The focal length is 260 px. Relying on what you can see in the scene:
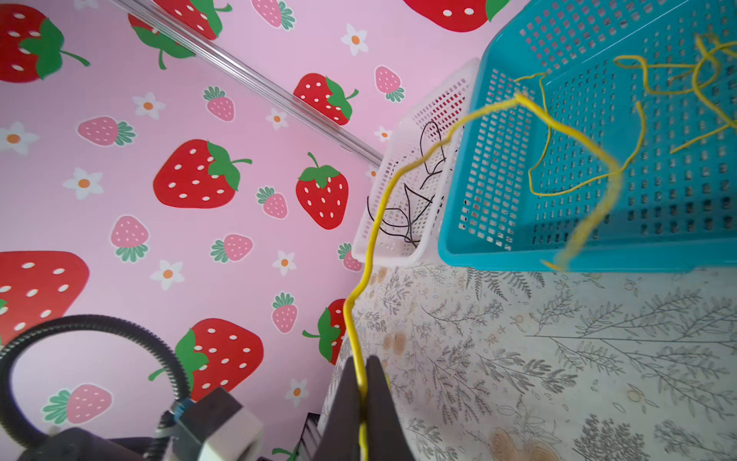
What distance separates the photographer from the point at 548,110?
0.379 m

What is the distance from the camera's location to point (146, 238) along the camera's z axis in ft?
1.907

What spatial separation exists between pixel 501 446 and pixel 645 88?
0.387 meters

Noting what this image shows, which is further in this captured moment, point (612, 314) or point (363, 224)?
point (363, 224)

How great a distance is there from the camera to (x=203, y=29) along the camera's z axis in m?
0.655

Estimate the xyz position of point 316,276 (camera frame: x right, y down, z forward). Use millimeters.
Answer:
(-135, 138, 736)

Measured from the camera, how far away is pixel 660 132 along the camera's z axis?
250 millimetres

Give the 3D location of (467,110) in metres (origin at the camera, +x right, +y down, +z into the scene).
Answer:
(0.153, -0.158, 0.382)

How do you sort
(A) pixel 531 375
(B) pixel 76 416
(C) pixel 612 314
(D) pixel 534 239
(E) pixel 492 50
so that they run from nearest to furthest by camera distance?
(C) pixel 612 314, (A) pixel 531 375, (D) pixel 534 239, (E) pixel 492 50, (B) pixel 76 416

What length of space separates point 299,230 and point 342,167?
0.236 metres

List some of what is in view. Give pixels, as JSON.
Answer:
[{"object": "yellow cable", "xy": [370, 239]}]

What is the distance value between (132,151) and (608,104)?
87.5 cm

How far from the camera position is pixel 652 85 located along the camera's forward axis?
27.2 centimetres

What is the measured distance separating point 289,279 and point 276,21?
0.579 meters

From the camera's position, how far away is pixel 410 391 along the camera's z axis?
0.405 m

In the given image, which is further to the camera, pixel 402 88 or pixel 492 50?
pixel 402 88

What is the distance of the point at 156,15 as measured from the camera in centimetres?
64.2

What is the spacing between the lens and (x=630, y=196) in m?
0.251
